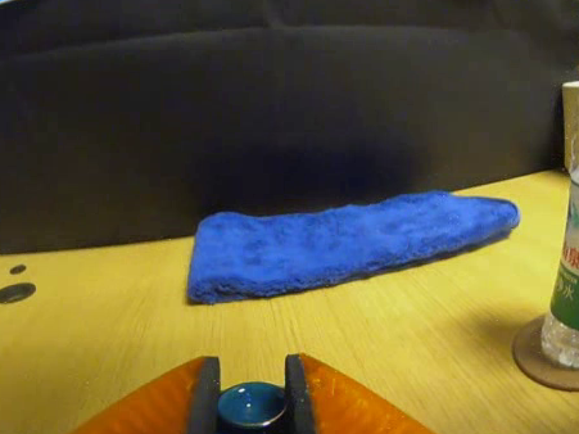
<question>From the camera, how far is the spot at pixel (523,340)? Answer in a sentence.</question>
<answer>From the viewpoint of this photo, the spot at pixel (523,340) is 23 cm away.</answer>
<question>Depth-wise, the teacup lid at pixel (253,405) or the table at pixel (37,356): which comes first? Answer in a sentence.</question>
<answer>Of the teacup lid at pixel (253,405) and the table at pixel (37,356), the shallower in depth is the teacup lid.</answer>
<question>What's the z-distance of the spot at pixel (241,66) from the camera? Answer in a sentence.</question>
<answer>From the viewpoint of this photo, the spot at pixel (241,66) is 38 cm away.</answer>
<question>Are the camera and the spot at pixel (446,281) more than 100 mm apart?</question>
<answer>yes</answer>
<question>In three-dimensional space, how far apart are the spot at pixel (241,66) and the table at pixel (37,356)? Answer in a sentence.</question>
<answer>The vector from the spot at pixel (241,66) to the table at pixel (37,356) has a length of 36 cm.</answer>
